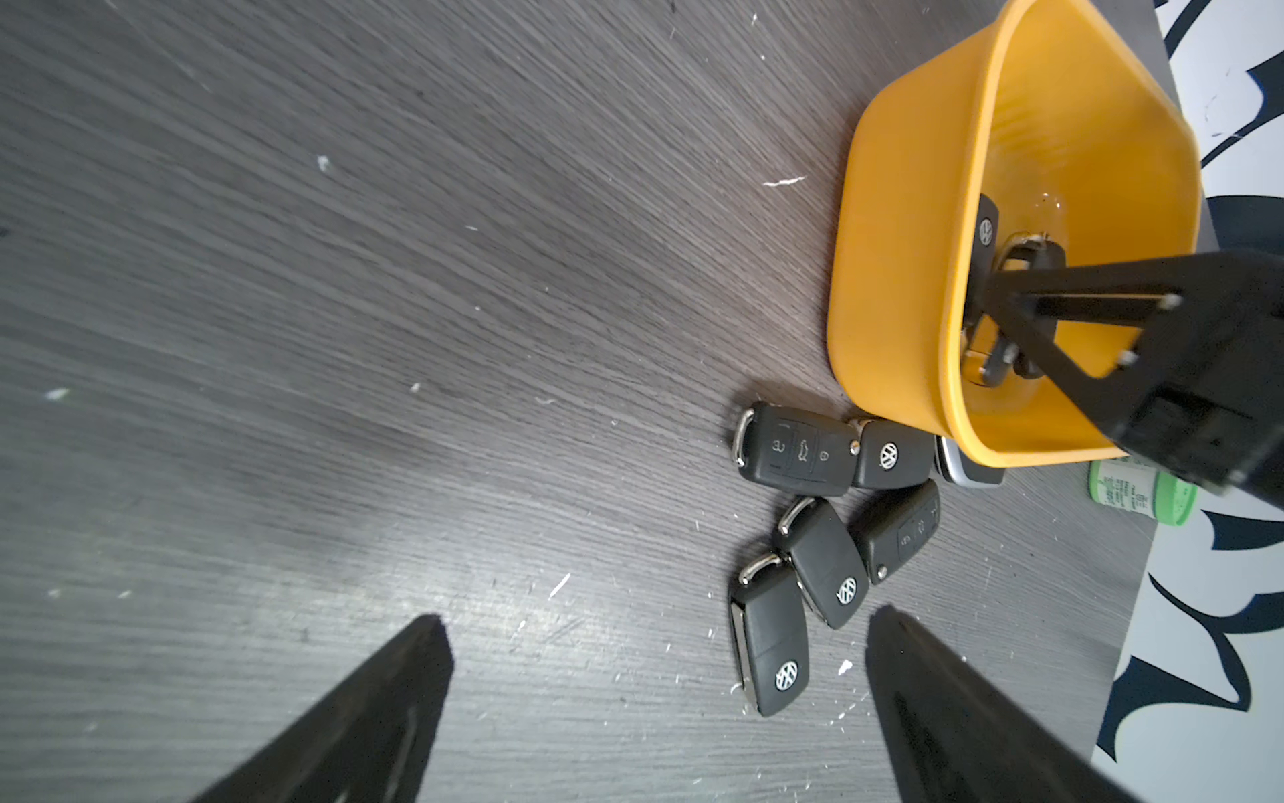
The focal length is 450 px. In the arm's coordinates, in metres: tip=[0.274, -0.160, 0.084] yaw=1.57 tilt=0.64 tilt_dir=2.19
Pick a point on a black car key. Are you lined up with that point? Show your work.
Black car key: at (813, 542)
Where the gripper would land if lowered vertically: (547, 523)
Offset right in the image ≈ 0.117 m
Offset up in the image ≈ -0.027 m
Image right, in the arm's axes = (cos(yaw), sin(yaw)) = (cos(1.57), sin(1.57)) = (0.001, 1.000)
Image up, in the arm's axes = (-sin(yaw), cos(yaw)) = (-1.000, 0.001)
Move = offset right × image right + offset up × image up = 0.117 × (0.001, 1.000) + (-0.027) × (-1.000, 0.001) = (0.027, 0.117) m
Goal = tip + move = (0.274, -0.160) + (0.027, 0.117) = (0.301, -0.043) m
Length of the move = √(0.027² + 0.117²) = 0.120 m
Lined up (within 0.02 m)? 0.120 ≥ 0.02, so no
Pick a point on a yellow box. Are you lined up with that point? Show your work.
Yellow box: at (1036, 118)
Where the gripper would land if lowered vertically: (547, 523)
Offset right in the image ≈ 0.252 m
Offset up in the image ≈ 0.164 m
Image right, in the arm's axes = (cos(yaw), sin(yaw)) = (cos(1.57), sin(1.57)) = (0.001, 1.000)
Image up, in the arm's axes = (-sin(yaw), cos(yaw)) = (-1.000, 0.001)
Move = offset right × image right + offset up × image up = 0.252 × (0.001, 1.000) + 0.164 × (-1.000, 0.001) = (-0.164, 0.252) m
Goal = tip + move = (0.274, -0.160) + (-0.164, 0.252) = (0.110, 0.092) m
Length of the move = √((-0.164)² + 0.252²) = 0.301 m
Lined up (within 0.02 m)? 0.301 ≥ 0.02, so no
